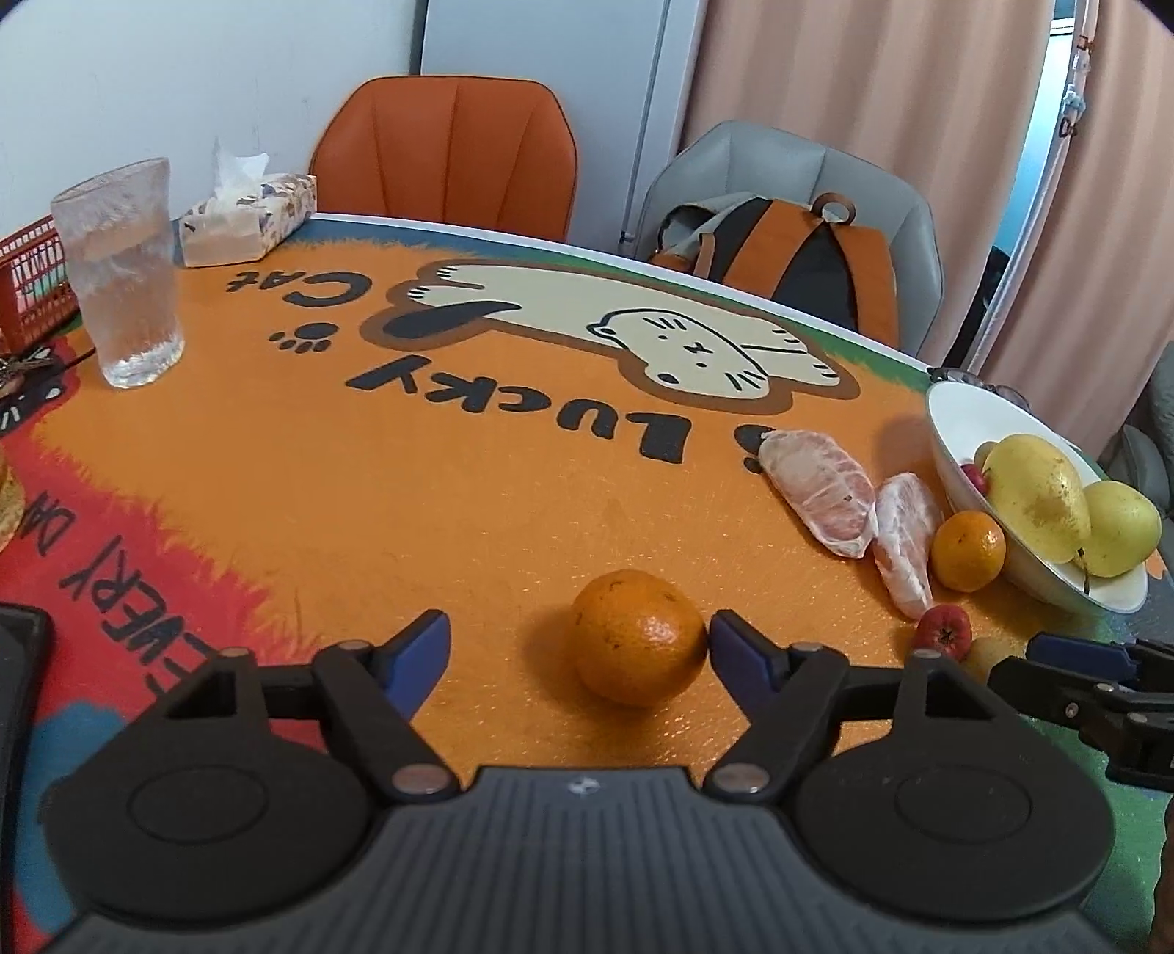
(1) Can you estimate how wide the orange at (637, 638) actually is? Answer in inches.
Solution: ~1.7 in.
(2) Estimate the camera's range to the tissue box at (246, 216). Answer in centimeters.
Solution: ~35.1 cm.
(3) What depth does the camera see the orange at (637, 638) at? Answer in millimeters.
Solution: ~145 mm.
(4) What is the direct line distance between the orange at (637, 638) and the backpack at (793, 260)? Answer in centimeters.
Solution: ~66.2 cm.
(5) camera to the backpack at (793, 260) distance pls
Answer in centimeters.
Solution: ~64.3 cm.
